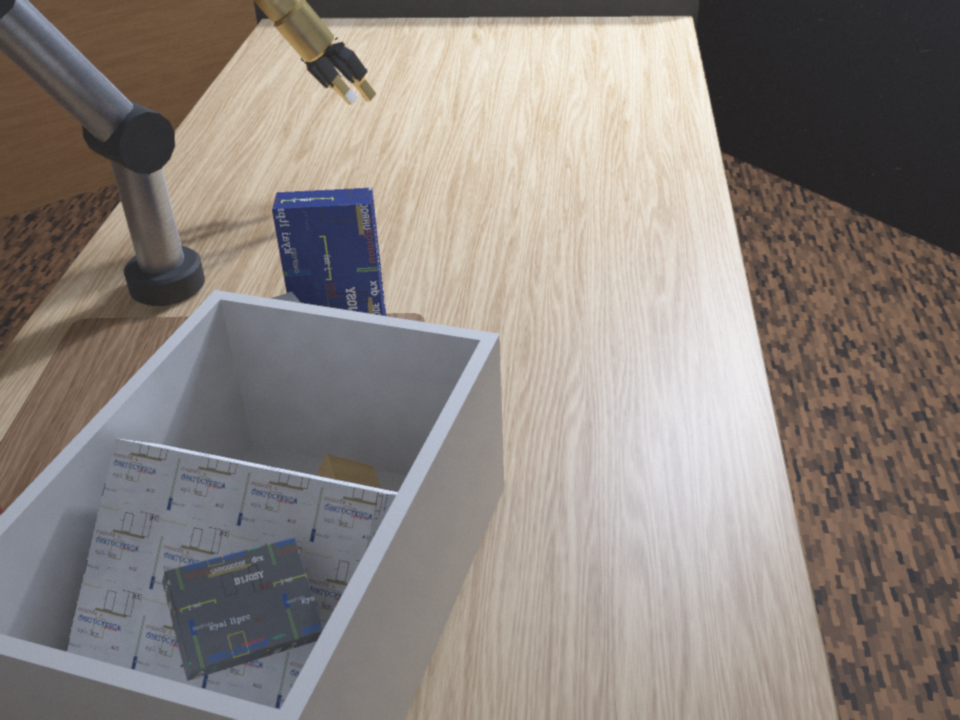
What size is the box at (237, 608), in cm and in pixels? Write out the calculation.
Physical size ≈ 8.7 cm
Edges: (173, 626), (310, 590)
Apparent size = √((310 − 173)² + (626 − 590)²) = 142 px
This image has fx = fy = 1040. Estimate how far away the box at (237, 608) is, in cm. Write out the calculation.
Distance from the camera = focal length × physical size ÷ apparent size = 1040 × 8.7 ÷ 142 = 63.7 cm
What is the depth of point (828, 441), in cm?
228.8
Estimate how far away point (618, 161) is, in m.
1.460
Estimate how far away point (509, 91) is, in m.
1.677
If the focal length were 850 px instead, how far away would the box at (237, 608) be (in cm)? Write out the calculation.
Distance from the camera = focal length × physical size ÷ apparent size = 850 × 8.7 ÷ 142 = 52.1 cm
